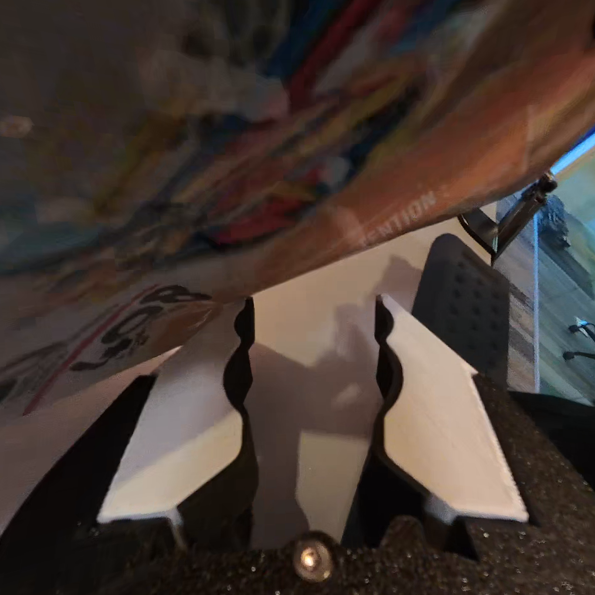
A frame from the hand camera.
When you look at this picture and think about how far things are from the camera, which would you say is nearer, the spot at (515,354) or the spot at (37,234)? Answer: spot at (37,234)
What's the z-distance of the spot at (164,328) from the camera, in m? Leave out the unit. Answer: 0.101
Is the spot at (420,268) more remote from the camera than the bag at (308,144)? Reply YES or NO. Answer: YES
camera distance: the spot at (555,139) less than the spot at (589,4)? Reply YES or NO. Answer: NO
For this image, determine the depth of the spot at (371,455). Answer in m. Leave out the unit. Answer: 0.198
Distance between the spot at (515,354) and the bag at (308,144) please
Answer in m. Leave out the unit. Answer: 2.513
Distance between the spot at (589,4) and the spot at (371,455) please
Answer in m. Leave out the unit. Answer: 0.198
